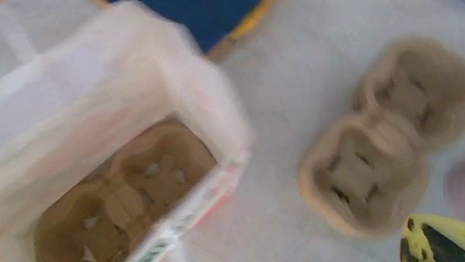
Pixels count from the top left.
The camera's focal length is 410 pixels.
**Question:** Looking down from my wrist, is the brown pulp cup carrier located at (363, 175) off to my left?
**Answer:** No.

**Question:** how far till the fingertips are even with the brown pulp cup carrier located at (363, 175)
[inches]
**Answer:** 10.7 in.

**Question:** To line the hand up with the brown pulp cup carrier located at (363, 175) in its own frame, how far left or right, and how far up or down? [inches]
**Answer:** Right by 7.0 in, down by 8.0 in.

